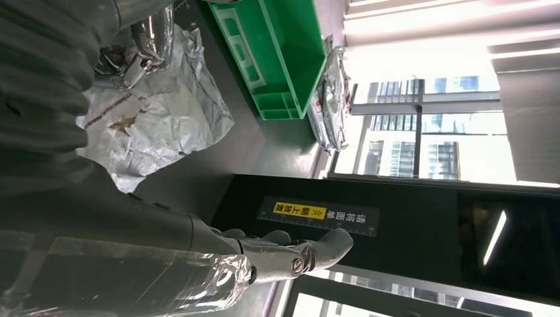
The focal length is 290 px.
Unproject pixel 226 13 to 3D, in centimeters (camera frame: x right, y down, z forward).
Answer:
(-10.1, -28.5, 54.6)

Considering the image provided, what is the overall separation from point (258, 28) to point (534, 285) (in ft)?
1.89

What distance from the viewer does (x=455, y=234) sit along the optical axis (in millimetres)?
373

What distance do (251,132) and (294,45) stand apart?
0.37 meters

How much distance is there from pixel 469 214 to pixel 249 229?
13.07 inches

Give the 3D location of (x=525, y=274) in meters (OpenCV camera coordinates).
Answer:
(0.281, 0.129, 0.321)

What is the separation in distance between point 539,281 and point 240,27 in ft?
1.99

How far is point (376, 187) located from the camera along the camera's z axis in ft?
1.50

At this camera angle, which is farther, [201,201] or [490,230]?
[201,201]

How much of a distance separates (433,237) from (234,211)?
0.33m

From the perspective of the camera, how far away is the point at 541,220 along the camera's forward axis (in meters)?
0.35

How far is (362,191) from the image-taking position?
46.3 cm

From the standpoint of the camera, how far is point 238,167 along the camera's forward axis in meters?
0.61

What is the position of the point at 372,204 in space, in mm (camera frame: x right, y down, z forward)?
(145, 67, 441)

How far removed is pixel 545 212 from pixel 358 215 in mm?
230

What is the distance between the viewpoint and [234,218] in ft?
1.70

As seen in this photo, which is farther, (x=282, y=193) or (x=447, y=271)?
(x=282, y=193)

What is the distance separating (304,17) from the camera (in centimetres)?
78.6

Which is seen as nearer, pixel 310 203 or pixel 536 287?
pixel 536 287

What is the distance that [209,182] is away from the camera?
1.730 ft

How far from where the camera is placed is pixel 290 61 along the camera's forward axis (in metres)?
0.87
